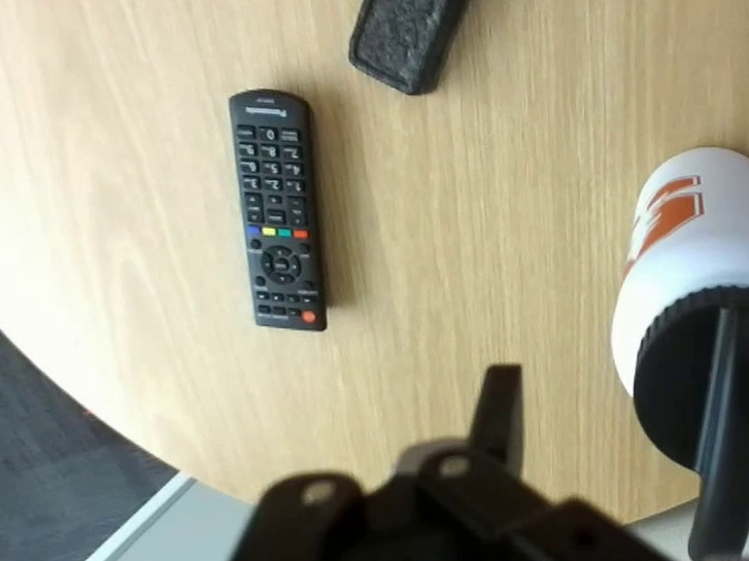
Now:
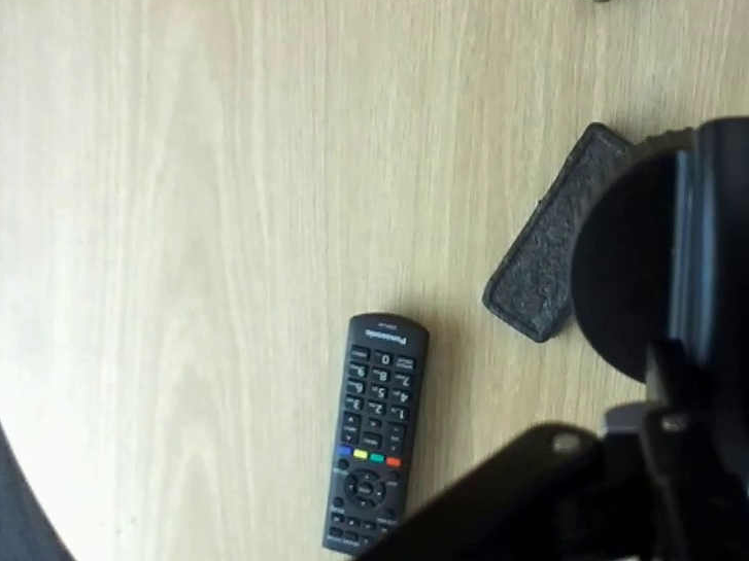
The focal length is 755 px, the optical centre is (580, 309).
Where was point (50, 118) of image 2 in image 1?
out of view
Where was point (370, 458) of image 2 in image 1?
[279, 234]
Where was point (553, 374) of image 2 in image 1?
[438, 131]
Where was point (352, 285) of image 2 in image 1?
[229, 68]
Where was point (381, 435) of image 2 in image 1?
[284, 211]
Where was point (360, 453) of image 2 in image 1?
[268, 230]
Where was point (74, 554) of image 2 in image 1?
[42, 369]
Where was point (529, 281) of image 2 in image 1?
[388, 32]
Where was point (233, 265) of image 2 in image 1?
[111, 65]
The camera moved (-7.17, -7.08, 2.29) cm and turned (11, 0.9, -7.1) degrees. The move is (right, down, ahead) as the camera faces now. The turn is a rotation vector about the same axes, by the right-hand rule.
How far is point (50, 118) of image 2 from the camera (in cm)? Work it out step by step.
In image 1: out of view, so can't triangulate
Depth by eye ≈ 49.5 cm
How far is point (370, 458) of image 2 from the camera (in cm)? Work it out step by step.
In image 1: (279, 234)
Lens distortion: small
With the camera's turn undone = (279, 234) rotated by (-11, -0.9, 7.1) degrees = (269, 342)
Disparity in y = 342 - 458 = -116 px
Pixels from centre = 342 - 309 = 33 px
Depth = (focal length * move down - pixels from centre * move ahead) / disparity = (755 * (-7.08) - 33 * 2.29) / (-116) = (-5345.4 - 75.57) / (-116) = -5420.97 / (-116) = 46.7 cm
